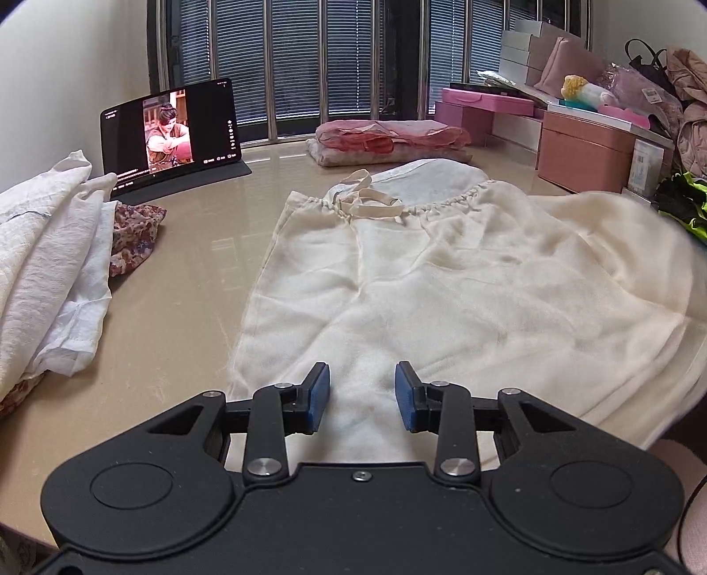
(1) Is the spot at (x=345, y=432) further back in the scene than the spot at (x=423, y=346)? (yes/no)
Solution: No.
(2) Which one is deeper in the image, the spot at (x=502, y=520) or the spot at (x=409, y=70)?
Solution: The spot at (x=409, y=70).
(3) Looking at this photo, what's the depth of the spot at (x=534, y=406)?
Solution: 82 mm.
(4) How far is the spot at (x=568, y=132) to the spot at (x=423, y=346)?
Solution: 493 mm.
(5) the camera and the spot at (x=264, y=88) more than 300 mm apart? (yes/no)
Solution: Yes.
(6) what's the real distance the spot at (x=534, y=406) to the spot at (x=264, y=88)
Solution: 829 mm.
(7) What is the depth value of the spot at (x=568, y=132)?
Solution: 423 mm.
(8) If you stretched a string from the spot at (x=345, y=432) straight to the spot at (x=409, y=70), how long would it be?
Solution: 917 mm.
